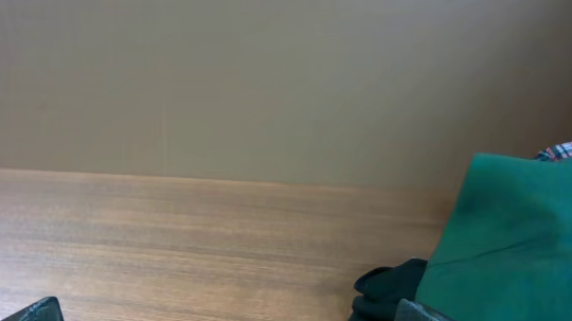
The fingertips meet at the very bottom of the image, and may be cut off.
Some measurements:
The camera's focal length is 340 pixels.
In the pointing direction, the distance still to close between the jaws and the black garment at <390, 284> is 6.8 in.
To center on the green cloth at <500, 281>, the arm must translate right.
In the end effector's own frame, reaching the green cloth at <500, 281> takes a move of 6.1 in right, 2.4 in down and 3.5 in forward.
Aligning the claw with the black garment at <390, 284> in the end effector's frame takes 5.3 in right and 5.2 in down.
